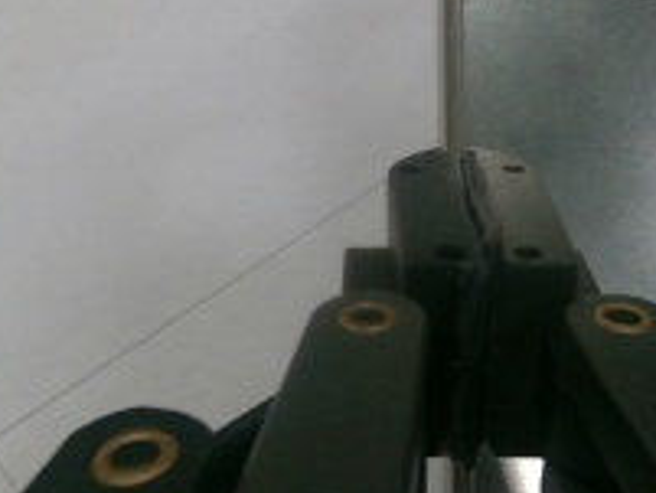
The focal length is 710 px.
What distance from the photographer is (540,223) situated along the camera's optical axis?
0.086m

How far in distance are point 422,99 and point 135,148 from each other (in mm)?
97

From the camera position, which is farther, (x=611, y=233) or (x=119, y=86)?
(x=119, y=86)

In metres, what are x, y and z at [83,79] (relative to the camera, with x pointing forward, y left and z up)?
(0.255, 0.082, 0.057)

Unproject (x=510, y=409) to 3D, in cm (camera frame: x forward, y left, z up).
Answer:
(8.1, -2.2, -1.9)

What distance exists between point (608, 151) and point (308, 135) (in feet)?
0.419

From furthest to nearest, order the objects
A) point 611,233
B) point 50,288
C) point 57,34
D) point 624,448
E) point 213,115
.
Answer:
point 57,34, point 213,115, point 50,288, point 611,233, point 624,448

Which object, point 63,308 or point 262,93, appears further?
point 262,93

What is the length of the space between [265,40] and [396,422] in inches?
9.00

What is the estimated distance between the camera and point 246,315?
197 mm

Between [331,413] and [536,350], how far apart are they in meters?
0.029

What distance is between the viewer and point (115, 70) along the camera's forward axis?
25.8 centimetres

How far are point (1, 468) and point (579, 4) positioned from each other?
167mm

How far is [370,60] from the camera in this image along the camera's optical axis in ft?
0.857

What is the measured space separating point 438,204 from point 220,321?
11.3 cm

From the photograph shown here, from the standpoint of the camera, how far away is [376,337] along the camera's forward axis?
7.2 cm

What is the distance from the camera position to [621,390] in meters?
0.060

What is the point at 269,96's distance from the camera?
25.0cm

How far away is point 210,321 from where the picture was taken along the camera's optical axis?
197 millimetres

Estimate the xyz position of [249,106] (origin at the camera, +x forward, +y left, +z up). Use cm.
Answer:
(24.7, 2.6, 4.7)

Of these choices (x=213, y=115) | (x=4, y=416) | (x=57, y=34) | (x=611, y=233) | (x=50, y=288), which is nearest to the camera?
(x=611, y=233)

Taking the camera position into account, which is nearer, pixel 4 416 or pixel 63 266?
pixel 4 416

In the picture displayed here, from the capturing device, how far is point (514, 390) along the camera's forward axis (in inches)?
3.15
